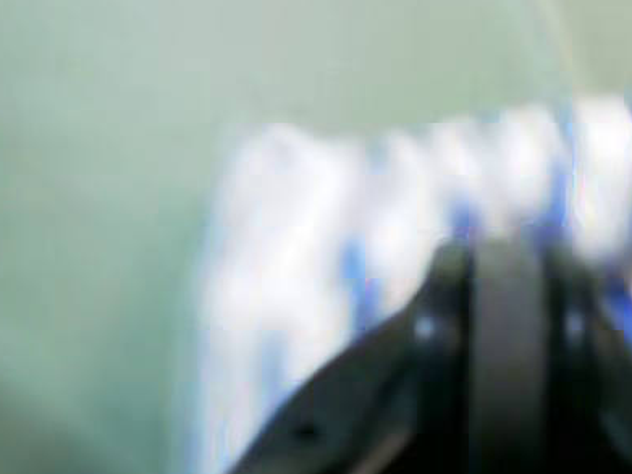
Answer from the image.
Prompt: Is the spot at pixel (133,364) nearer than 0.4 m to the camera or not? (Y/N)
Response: Y

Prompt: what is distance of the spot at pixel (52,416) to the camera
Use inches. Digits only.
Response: 8

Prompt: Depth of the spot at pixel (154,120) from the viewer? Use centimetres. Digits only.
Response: 25

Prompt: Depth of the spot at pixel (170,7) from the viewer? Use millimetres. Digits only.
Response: 277

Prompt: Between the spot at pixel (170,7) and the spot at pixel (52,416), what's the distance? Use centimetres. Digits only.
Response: 13

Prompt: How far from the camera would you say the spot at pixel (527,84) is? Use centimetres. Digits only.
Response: 24

